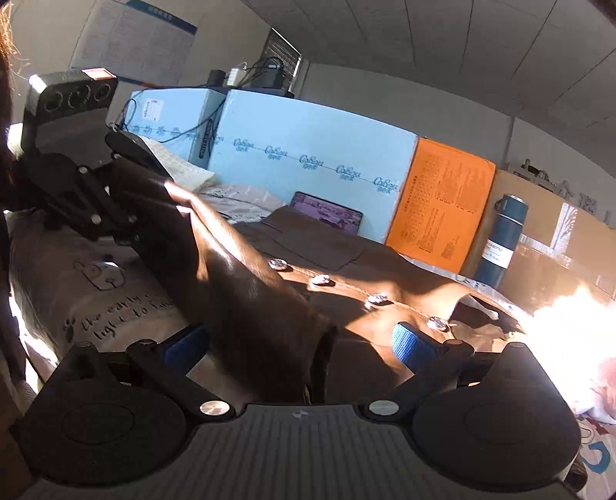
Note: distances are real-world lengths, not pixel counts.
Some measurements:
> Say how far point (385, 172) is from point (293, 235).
27.5 cm.
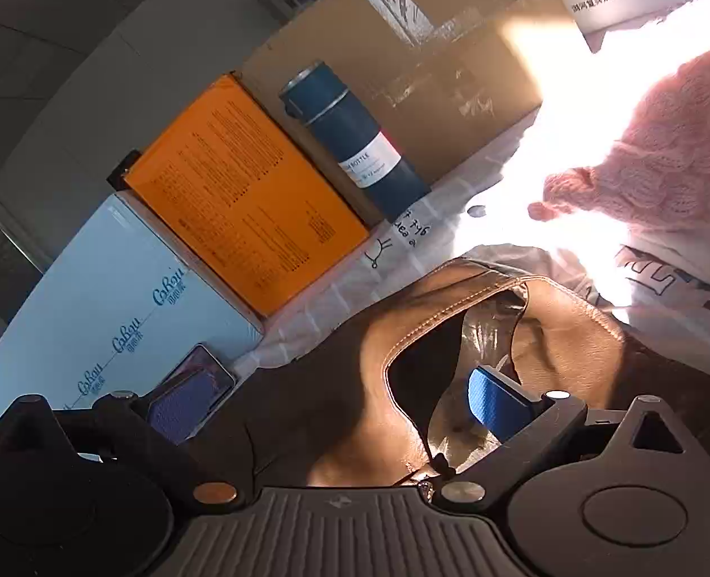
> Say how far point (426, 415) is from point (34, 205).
414.6 cm.
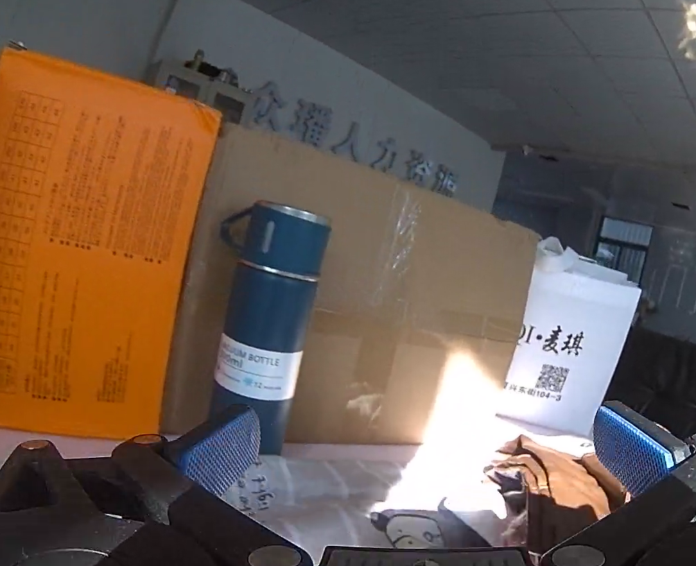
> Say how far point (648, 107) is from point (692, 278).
225.6 cm.
